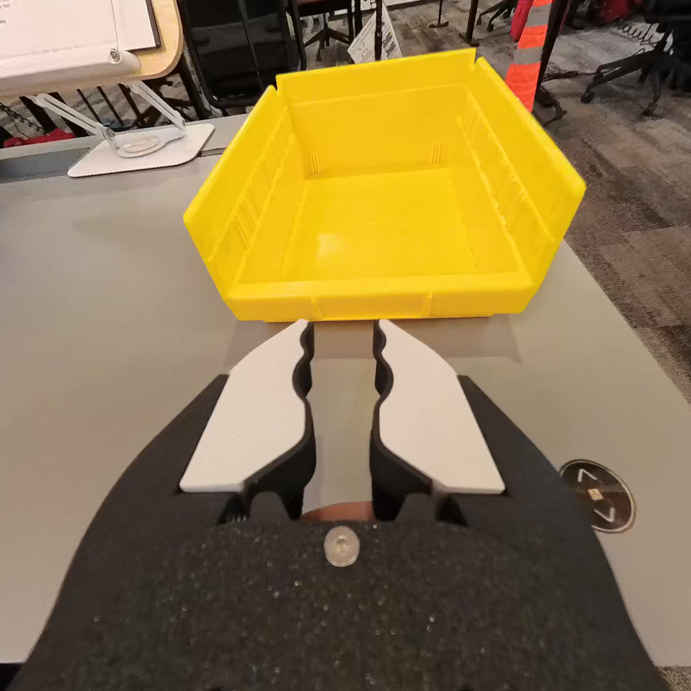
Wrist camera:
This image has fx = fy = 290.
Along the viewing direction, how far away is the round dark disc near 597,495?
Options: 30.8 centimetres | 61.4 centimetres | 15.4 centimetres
15.4 centimetres
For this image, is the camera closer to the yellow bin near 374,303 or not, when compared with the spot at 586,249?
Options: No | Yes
Yes
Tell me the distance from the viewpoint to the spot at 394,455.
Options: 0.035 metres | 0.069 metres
0.069 metres
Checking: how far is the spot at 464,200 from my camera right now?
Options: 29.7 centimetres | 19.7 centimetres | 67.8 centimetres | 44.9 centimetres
29.7 centimetres
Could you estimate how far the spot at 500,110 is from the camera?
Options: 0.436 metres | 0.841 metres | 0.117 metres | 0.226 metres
0.226 metres
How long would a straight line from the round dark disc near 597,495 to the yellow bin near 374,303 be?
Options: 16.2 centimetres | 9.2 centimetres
16.2 centimetres
